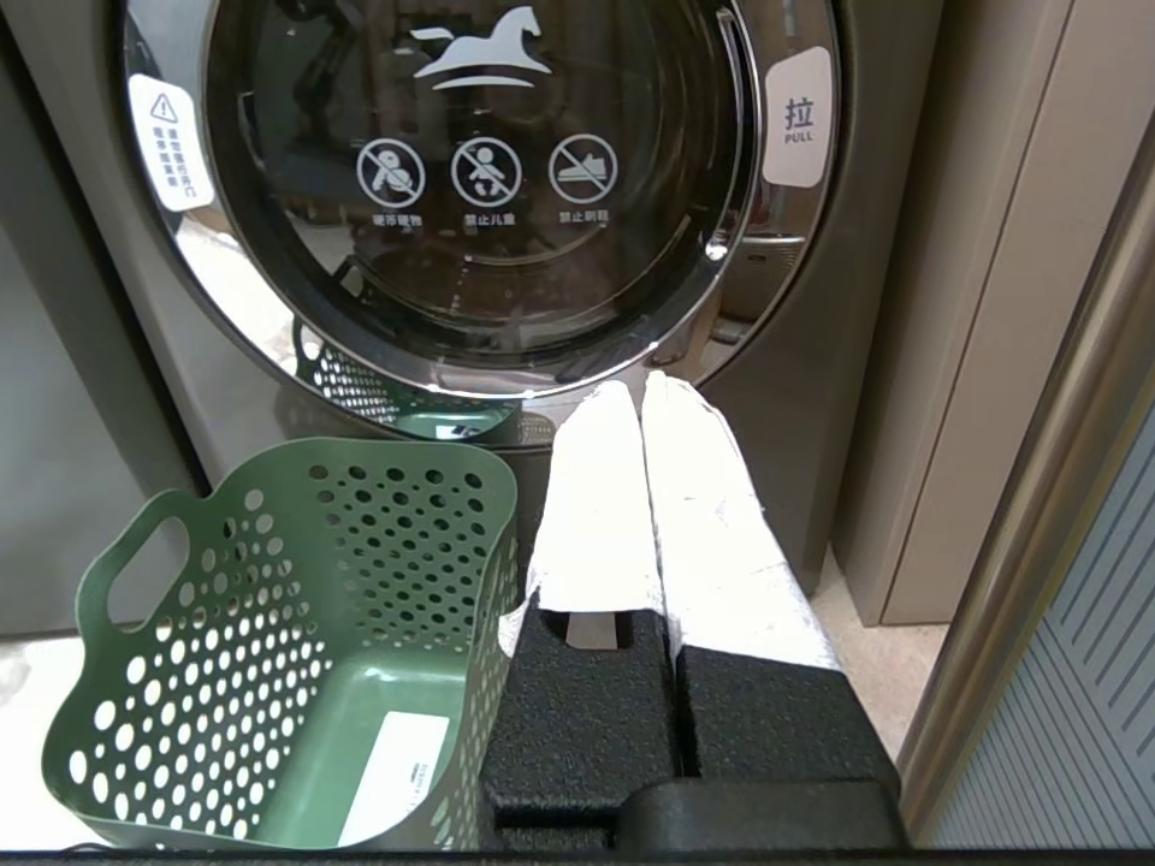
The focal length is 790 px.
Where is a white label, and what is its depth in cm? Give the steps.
Pixel: (163, 104)
Edge pixels: (155, 80), (186, 209)
Size in pixels = √((186 - 155)² + (209 - 80)²) = 133 px
Real size ≈ 9.3 cm
Distance from the camera = focal length × real size / size in pixels = 790 × 9.3 / 133 = 55.2 cm
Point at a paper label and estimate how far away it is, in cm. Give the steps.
Pixel: (798, 82)
Edge pixels: (798, 187), (801, 53)
Size in pixels = √((801 - 798)² + (187 - 53)²) = 134 px
Real size ≈ 9.3 cm
Distance from the camera = focal length × real size / size in pixels = 790 × 9.3 / 134 = 54.8 cm
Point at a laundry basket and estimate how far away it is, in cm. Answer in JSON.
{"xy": [274, 719], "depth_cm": 78.3}
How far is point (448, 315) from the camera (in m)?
0.680
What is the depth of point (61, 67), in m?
0.570
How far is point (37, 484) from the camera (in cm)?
82.1
